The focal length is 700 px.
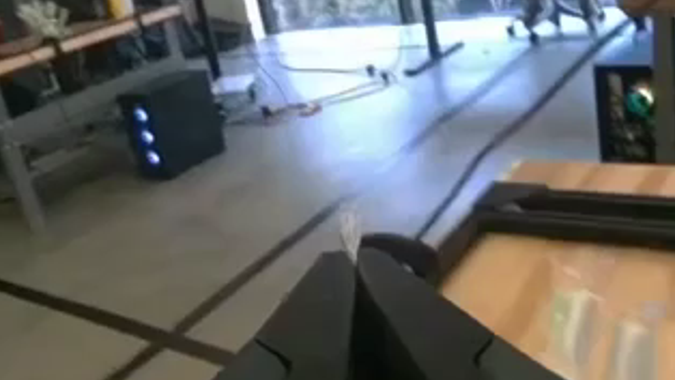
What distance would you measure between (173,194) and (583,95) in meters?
2.095

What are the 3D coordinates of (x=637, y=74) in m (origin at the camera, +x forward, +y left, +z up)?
(2.245, -0.946, 0.371)

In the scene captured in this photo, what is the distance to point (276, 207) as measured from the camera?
121.95 inches

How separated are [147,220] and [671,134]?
7.500ft

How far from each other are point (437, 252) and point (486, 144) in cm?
263.0

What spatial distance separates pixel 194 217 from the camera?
3178mm

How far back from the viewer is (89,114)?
348.7 cm

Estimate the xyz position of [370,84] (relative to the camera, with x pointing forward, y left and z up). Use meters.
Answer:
(4.486, -0.206, 0.683)

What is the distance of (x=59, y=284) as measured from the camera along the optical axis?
280.2 cm

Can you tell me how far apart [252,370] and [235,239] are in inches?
112.09

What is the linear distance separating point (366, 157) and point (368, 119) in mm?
563

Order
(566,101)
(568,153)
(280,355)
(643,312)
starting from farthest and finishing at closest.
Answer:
(566,101)
(568,153)
(643,312)
(280,355)

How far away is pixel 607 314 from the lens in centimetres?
57.3

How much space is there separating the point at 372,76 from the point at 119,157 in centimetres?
171.3

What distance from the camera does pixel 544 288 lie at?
62.2 centimetres

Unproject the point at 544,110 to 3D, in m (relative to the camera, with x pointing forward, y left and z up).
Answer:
(3.420, -0.996, 0.389)

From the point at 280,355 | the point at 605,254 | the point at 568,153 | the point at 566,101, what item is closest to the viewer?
the point at 280,355

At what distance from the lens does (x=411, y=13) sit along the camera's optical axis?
16.127ft

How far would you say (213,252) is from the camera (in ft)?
9.229

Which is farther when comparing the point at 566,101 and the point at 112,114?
the point at 112,114

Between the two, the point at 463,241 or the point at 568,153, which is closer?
the point at 463,241

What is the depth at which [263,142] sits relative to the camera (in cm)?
395.5

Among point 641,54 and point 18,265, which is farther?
point 18,265
